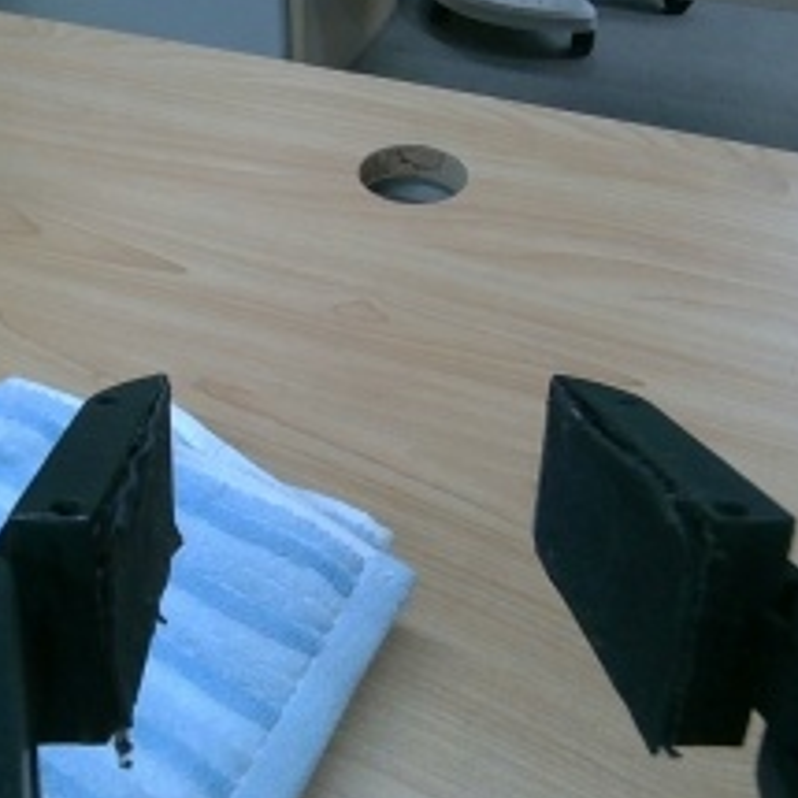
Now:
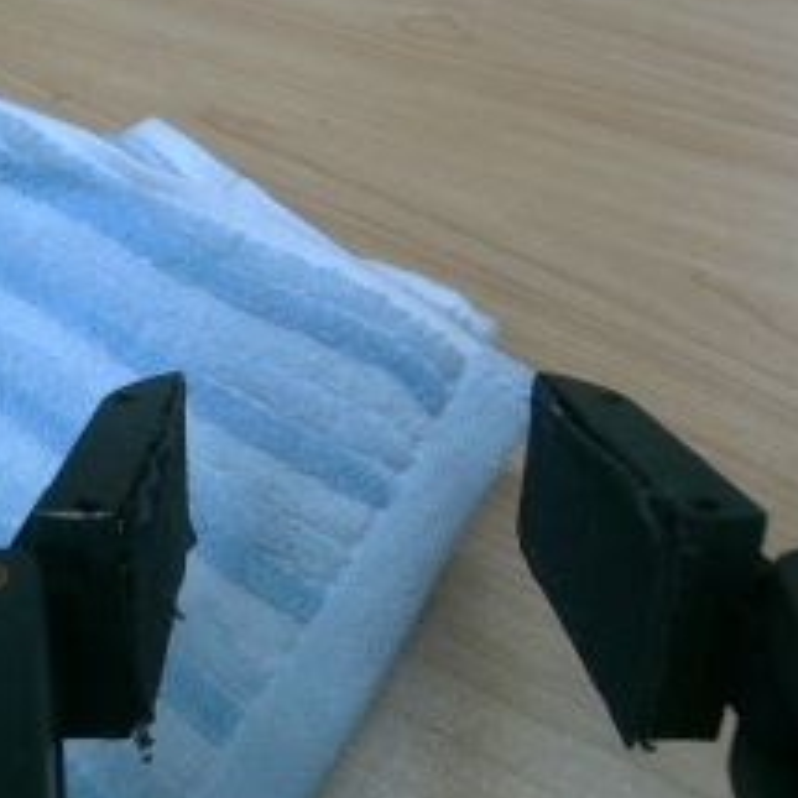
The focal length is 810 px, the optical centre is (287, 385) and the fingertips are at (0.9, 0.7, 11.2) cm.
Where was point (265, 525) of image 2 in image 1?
[244, 670]
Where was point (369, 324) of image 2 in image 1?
[305, 541]
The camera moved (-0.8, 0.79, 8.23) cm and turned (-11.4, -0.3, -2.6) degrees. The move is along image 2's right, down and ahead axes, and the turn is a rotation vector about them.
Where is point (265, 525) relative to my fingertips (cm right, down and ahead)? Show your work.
Same point in image 1: (244, 670)
Lens distortion: small, but the shift is too small to rely on once the turn is undone
Depth by eye ≈ 11.4 cm
Right of the camera = (x - centre x) × depth / focal length = (265 - 287) × 11.4 / 810 = -0.3 cm
Down from the camera = (y - centre y) × depth / focal length = (525 - 385) × 11.4 / 810 = 2.0 cm
Offset = (right, down, depth) - fingertips = (-0.3, 2.0, 11.4) - (0.9, 0.7, 11.2) = (-1.2, 1.3, 0.2) cm
Between the fingers? maybe
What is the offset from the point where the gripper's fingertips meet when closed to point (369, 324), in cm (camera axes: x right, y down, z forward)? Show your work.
Same point in image 1: (305, 541)
Lens distortion: small
With the camera's turn undone = (305, 541) rotated by (11.4, 0.3, 2.6) degrees = (306, 379)
Disparity in x = 306 - 369 = -63 px
Pixels from centre = 306 - 287 = 19 px
Depth = (focal length × move right - pixels from centre × move ahead) / disparity = (810 × (-0.8) - 19 × 8.23) / (-63) = (-648 - 156.37) / (-63) = -804.37 / (-63) = 12.8 cm
Right of the camera = (x - centre x) × depth / focal length = (369 - 287) × 12.8 / 810 = 1.3 cm
Down from the camera = (y - centre y) × depth / focal length = (324 - 385) × 12.8 / 810 = -1.0 cm
Offset = (right, down, depth) - fingertips = (1.3, -1.0, 12.8) - (0.9, 0.7, 11.2) = (0.4, -1.7, 1.6) cm
Between the fingers? no
